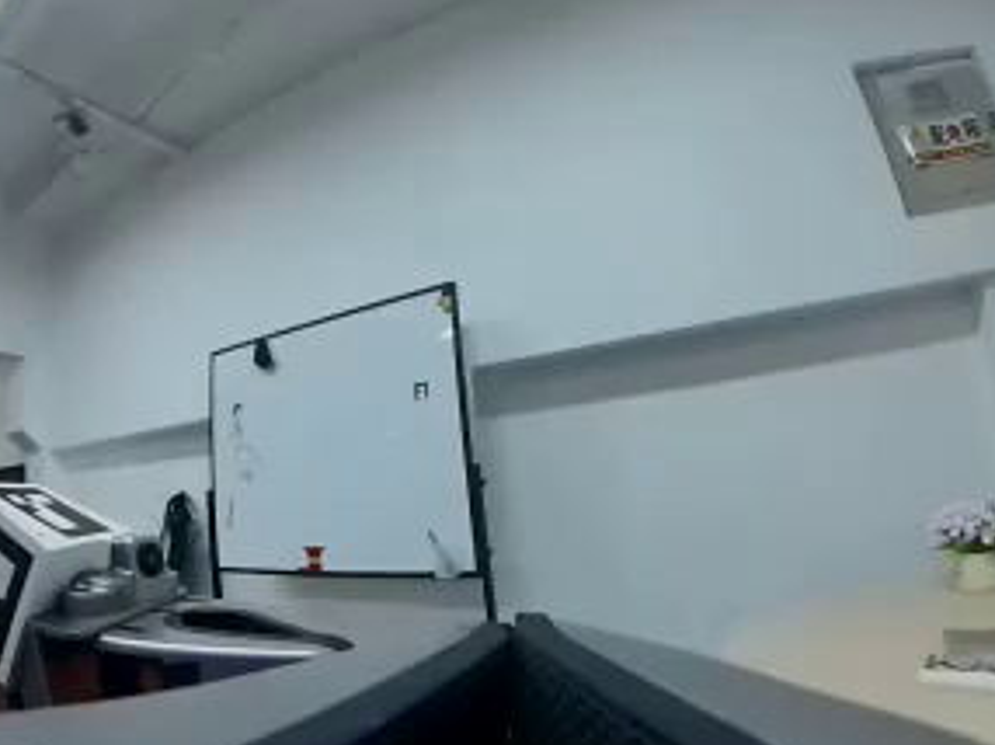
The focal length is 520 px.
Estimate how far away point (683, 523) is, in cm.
155.9
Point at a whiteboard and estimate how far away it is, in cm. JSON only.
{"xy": [342, 454], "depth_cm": 170.0}
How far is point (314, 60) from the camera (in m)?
2.20
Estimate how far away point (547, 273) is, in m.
1.68
